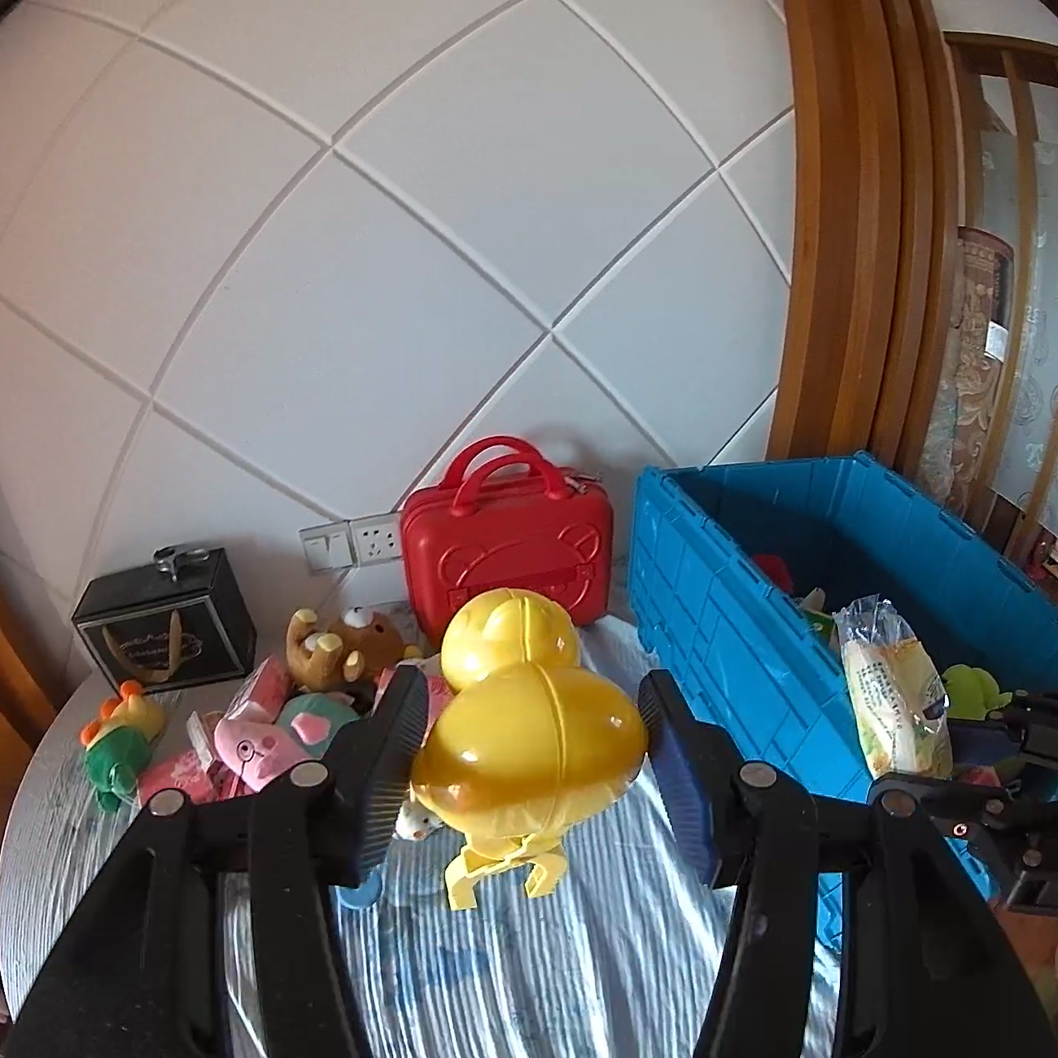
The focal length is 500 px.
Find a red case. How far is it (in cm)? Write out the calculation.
Location: (506, 554)
Endpoints: (401, 549), (613, 520)
Size in the image = sqrt((613 - 401)^2 + (549 - 520)^2) = 214 px
Actual size: about 28.6 cm
Distance = focal length * actual size / size in the image = 500 * 28.6 / 214 = 66.8 cm
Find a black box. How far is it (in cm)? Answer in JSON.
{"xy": [164, 627], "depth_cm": 56.4}
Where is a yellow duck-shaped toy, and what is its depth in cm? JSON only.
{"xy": [531, 749], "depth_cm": 9.0}
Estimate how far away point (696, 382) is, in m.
0.769
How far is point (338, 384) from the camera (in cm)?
61.2
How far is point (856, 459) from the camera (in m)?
0.645
